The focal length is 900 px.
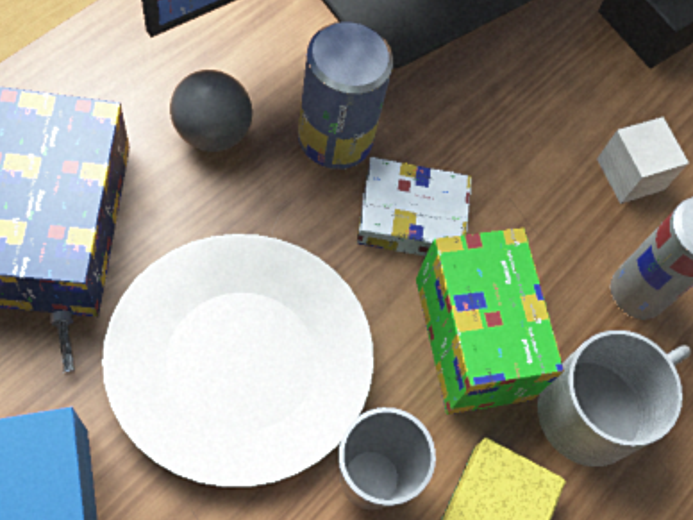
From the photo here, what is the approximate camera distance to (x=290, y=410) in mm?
691

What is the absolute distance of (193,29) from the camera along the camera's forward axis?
830mm

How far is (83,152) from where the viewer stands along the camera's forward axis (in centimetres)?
69.0

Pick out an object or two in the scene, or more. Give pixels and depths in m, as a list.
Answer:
- can [676,258]: 0.659 m
- cup [384,458]: 0.683 m

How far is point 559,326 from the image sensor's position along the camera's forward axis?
749 mm

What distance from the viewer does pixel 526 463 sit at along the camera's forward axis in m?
0.663

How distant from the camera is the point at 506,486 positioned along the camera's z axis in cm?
65.4

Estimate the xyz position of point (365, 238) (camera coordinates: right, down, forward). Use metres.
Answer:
(0.016, -0.018, 0.748)

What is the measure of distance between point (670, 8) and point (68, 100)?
21.33 inches

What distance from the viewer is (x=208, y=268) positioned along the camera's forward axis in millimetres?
722

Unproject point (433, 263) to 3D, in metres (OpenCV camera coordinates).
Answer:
(0.067, 0.003, 0.691)

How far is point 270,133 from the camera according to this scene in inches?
31.29
